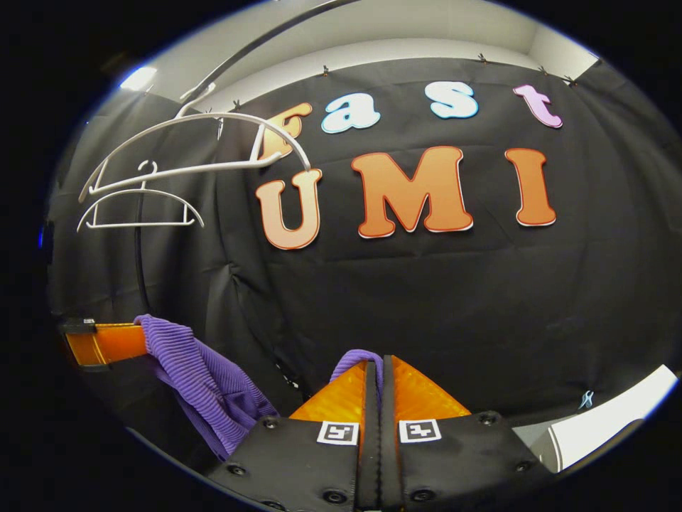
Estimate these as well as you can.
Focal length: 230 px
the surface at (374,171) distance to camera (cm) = 68.5
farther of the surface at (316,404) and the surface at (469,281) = surface at (469,281)
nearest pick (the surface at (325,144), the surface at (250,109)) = surface at (325,144)
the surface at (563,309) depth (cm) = 48.5
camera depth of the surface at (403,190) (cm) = 65.4
